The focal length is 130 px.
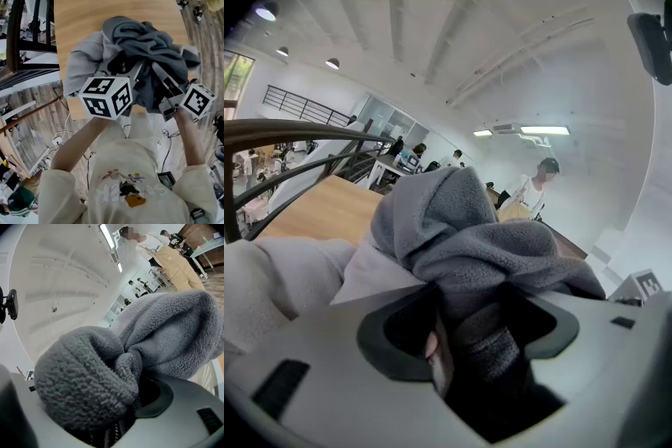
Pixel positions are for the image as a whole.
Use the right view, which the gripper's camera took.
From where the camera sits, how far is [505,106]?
8.126ft

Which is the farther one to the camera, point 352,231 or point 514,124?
point 514,124

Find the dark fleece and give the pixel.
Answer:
[479,254]

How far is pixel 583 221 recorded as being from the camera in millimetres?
1892

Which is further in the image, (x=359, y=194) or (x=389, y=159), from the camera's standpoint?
(x=389, y=159)

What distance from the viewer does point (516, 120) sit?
2.60 meters

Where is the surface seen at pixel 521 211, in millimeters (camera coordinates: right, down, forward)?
(634, -111, 1035)

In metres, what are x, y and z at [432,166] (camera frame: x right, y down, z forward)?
(-0.630, -2.206, 4.893)

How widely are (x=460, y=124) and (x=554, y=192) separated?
450.6cm

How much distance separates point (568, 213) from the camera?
220.8 cm

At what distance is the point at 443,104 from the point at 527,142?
3838 millimetres

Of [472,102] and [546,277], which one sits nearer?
[546,277]

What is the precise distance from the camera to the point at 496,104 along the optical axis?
2609 millimetres

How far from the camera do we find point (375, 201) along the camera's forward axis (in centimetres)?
73.2

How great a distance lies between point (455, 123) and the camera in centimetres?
464.1

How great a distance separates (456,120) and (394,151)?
3560mm

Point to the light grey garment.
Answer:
(268,281)

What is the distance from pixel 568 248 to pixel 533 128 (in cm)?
260.0

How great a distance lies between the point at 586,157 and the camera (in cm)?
156.7
